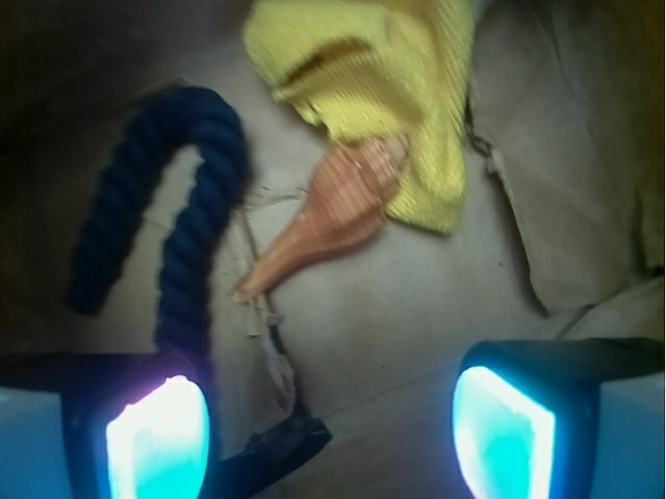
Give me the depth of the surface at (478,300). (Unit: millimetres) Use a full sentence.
The estimated depth of the surface at (478,300) from the camera is 138 millimetres.
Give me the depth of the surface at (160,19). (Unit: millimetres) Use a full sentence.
The estimated depth of the surface at (160,19) from the camera is 130 millimetres.
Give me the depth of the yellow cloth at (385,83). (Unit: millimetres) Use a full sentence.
The estimated depth of the yellow cloth at (385,83) from the camera is 111 millimetres.
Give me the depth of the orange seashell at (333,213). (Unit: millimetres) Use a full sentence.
The estimated depth of the orange seashell at (333,213) from the camera is 117 millimetres.
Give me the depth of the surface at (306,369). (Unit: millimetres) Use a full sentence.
The estimated depth of the surface at (306,369) from the camera is 139 millimetres.
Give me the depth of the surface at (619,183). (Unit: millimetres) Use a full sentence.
The estimated depth of the surface at (619,183) from the camera is 133 millimetres.
